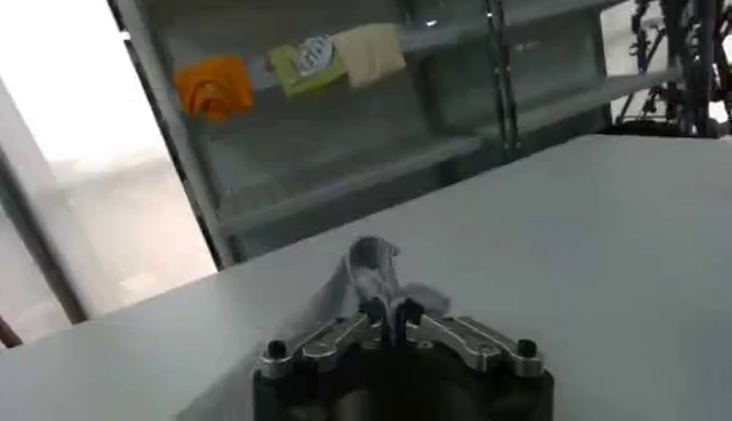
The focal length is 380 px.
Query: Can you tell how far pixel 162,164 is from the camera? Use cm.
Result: 150 cm
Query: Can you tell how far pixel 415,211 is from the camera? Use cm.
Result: 62 cm
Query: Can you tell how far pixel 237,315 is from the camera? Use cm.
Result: 45 cm
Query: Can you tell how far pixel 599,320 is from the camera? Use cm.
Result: 29 cm
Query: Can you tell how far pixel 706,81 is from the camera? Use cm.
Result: 164 cm
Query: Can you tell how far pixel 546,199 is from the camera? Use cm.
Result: 53 cm
